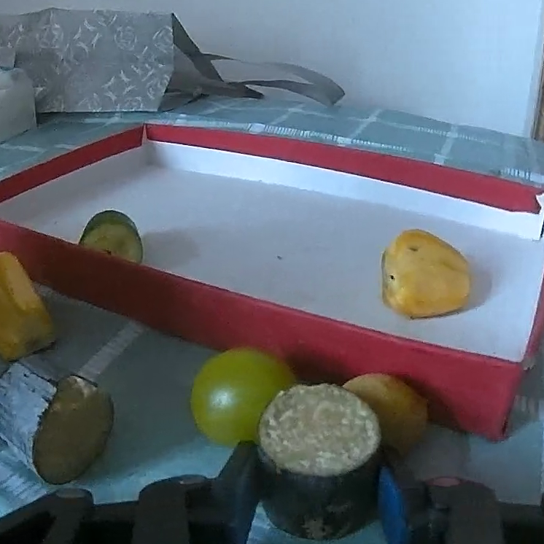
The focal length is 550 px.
Operator: Which side is the dark cucumber stub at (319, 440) on compared to the red box at (214, 200) in the image, right or left?
Robot: Right.
Operator: To be at the dark cucumber stub, must the red box at (214, 200) go farther from the camera or closer to it?
Robot: Closer.
Operator: The red box at (214, 200) stays where it is. Does the dark cucumber stub need to move up or down in the image to get there?
Robot: Up.
Operator: Based on the image, is the dark cucumber stub more than 7.1 cm across? Answer yes or no.
Robot: No.
